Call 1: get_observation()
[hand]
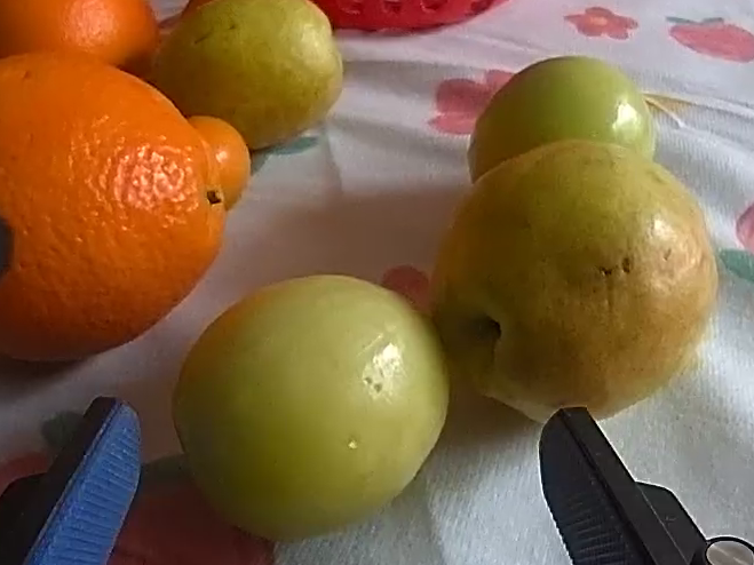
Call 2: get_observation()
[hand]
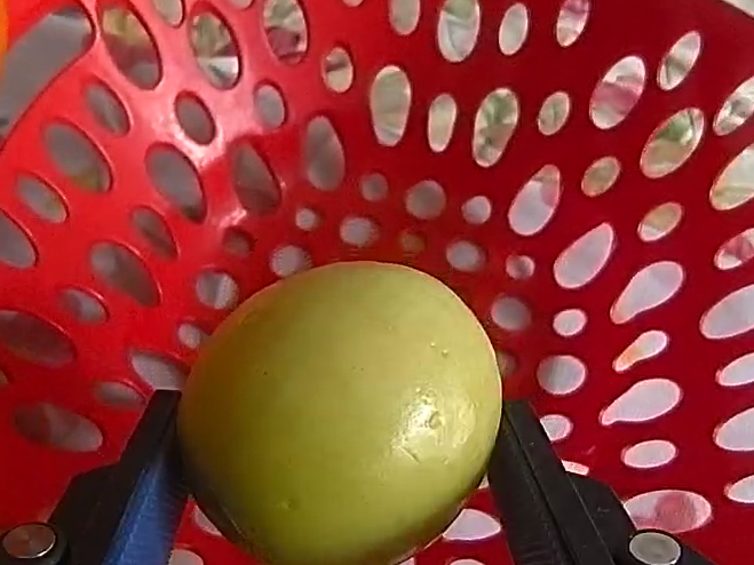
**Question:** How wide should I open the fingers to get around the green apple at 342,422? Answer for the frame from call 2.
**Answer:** 47 mm

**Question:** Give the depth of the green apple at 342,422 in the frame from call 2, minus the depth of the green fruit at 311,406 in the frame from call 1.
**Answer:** -23 mm

